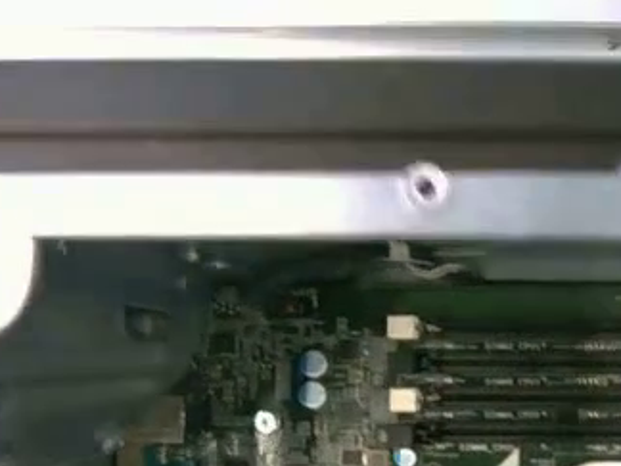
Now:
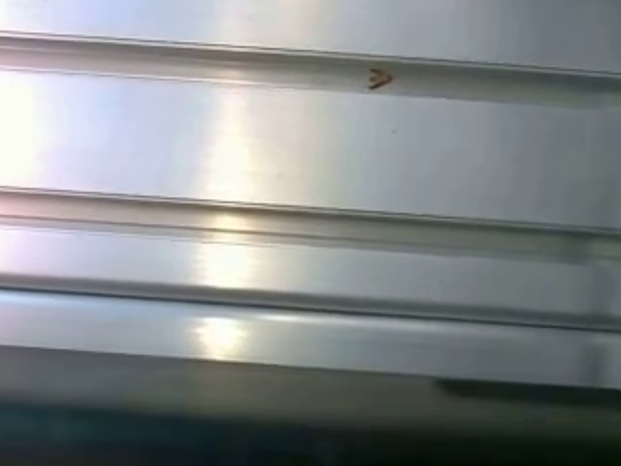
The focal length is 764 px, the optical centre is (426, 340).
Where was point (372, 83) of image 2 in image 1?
[615, 44]
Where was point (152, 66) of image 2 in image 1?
[447, 41]
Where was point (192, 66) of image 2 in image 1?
[478, 39]
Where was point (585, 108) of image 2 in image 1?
out of view
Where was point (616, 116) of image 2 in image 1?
out of view
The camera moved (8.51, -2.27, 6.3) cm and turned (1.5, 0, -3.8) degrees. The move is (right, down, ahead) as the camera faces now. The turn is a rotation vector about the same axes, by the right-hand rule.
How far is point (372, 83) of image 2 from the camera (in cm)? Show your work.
Same point in image 1: (615, 44)
Lens distortion: small
Without the rotation = (615, 44) rotated by (-1.5, 0, 3.8) degrees = (632, 80)
Parallax in x = 632 - 372 = 260 px
Pixels from centre = 632 - 426 = 206 px
Depth = (focal length · move right - pixels from centre · move ahead) / parallax = (764 · 8.51 - 206 · 6.3) / 260 = (6501.64 - 1297.8) / 260 = 5203.84 / 260 = 20.0 cm
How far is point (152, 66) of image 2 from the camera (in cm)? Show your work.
Same point in image 1: (447, 41)
Lens distortion: small
Without the rotation = (447, 41) rotated by (-1.5, 0, 3.8) degrees = (466, 66)
Parallax in x = 466 - 152 = 314 px
Pixels from centre = 466 - 426 = 40 px
Depth = (focal length · move right - pixels from centre · move ahead) / parallax = (764 · 8.51 - 40 · 6.3) / 314 = (6501.64 - 252) / 314 = 6249.64 / 314 = 19.9 cm
